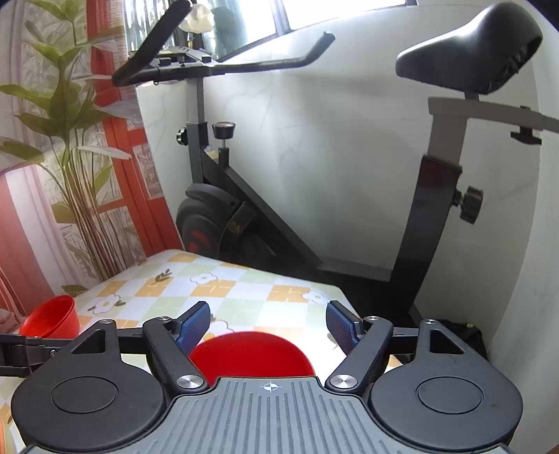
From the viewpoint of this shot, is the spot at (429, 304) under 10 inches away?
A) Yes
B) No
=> B)
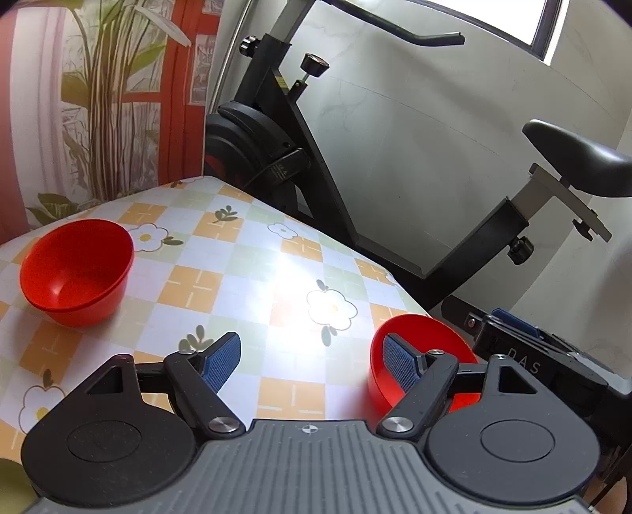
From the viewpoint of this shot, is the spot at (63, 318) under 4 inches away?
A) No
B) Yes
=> A)
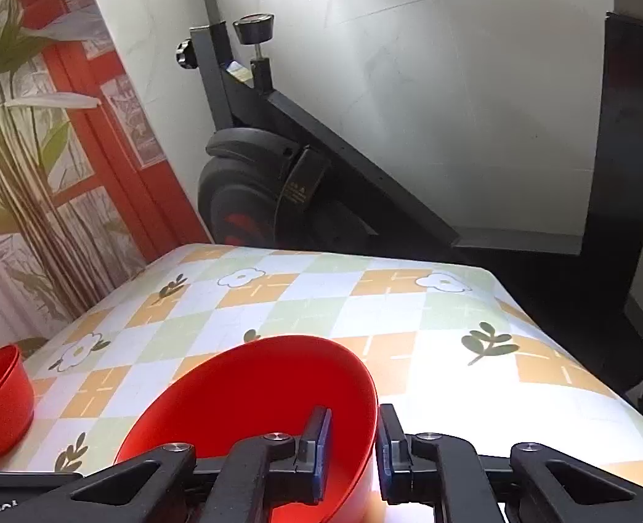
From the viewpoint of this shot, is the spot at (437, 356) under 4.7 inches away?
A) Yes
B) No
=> B)
